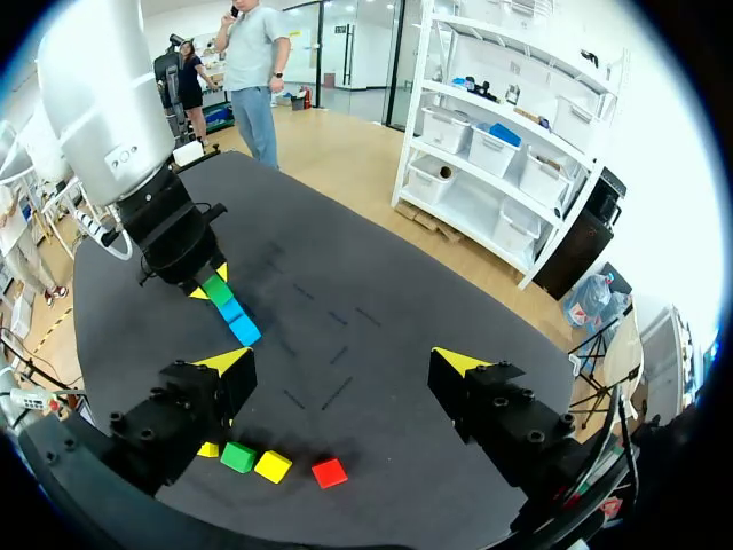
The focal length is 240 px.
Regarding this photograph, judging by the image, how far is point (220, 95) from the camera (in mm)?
2651

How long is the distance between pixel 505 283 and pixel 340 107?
3.507 metres

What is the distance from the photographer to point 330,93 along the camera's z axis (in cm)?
319.2

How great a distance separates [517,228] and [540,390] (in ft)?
3.945

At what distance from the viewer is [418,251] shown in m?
0.454

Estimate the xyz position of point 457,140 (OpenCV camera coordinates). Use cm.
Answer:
(59.7, -71.9, 114.1)

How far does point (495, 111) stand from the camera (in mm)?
903

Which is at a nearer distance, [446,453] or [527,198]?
[446,453]

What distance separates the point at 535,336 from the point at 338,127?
3.211 metres

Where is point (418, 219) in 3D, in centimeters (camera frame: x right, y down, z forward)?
(46.1, -33.1, 161.1)

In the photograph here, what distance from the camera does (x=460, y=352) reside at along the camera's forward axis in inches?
12.74

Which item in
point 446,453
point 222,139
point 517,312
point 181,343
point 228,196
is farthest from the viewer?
point 222,139

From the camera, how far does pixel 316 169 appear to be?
6.671 feet

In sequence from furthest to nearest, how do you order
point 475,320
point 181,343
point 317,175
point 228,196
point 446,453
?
point 317,175, point 228,196, point 475,320, point 181,343, point 446,453

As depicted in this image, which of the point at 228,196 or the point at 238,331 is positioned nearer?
the point at 238,331

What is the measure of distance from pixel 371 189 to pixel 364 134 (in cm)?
133.5

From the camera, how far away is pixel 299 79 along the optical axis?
3191mm

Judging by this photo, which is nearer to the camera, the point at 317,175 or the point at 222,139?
the point at 317,175

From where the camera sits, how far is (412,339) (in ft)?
1.103

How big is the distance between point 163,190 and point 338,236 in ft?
1.110

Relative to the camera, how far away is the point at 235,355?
0.307 feet

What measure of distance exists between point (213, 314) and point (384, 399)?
0.283 meters

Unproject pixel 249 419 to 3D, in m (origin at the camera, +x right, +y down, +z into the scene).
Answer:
(-0.130, 0.193, 0.241)
